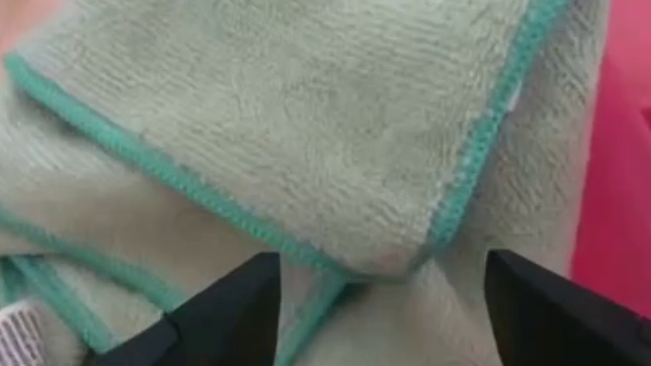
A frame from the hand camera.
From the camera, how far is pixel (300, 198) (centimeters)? 11.2 cm.
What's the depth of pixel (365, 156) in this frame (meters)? 0.112 m.
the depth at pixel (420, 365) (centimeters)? 12.0 cm.
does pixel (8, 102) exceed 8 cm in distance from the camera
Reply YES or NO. YES.
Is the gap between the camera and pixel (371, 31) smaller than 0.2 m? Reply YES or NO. YES.
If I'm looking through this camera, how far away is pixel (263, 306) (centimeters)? 8.7 cm.
